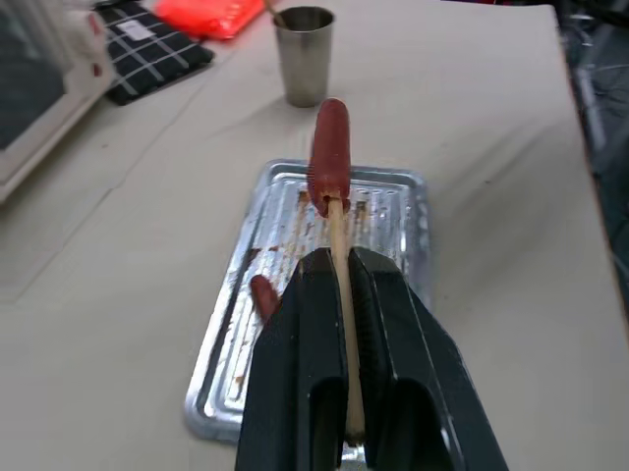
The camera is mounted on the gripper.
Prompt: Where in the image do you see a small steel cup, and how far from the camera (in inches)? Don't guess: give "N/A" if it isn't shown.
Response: (303, 56), 14.4 inches

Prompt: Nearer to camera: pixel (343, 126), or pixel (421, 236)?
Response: pixel (343, 126)

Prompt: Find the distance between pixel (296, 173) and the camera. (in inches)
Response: 13.2 inches

